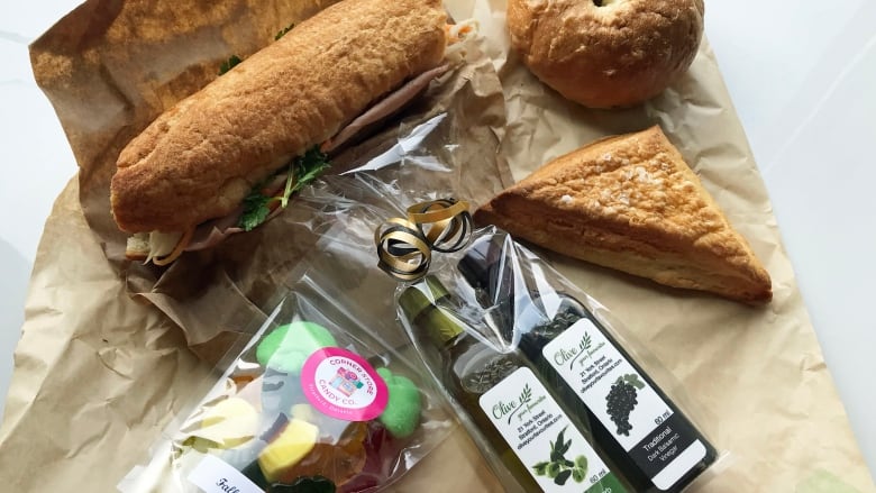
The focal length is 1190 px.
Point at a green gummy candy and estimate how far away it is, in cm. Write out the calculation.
Position in the image: (292, 346)
Edge pixels: (256, 358), (330, 332)
Apparent span = sqrt((330 - 256)**2 + (358 - 332)**2) = 78 px
Real span ~ 3.4 cm
Distance = focal length * real span / apparent span = 1190 * 3.4 / 78 = 51.9 cm
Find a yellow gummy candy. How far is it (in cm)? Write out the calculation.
Position in the image: (288, 448)
Edge pixels: (262, 472), (312, 425)
Apparent span = sqrt((312 - 262)**2 + (472 - 425)**2) = 69 px
Real span ~ 2.8 cm
Distance = focal length * real span / apparent span = 1190 * 2.8 / 69 = 48.3 cm
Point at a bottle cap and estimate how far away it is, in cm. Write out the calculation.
Position in the image: (429, 309)
Edge pixels: (412, 285), (450, 338)
Apparent span = sqrt((450 - 412)**2 + (338 - 285)**2) = 65 px
Real span ~ 2.8 cm
Distance = focal length * real span / apparent span = 1190 * 2.8 / 65 = 51.3 cm
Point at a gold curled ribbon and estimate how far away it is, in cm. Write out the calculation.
Position in the image: (421, 237)
Edge pixels: (377, 264), (467, 209)
Apparent span = sqrt((467 - 377)**2 + (264 - 209)**2) = 105 px
Real span ~ 4.5 cm
Distance = focal length * real span / apparent span = 1190 * 4.5 / 105 = 51.0 cm
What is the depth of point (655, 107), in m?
0.600
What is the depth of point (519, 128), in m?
0.593
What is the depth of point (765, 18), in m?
0.621
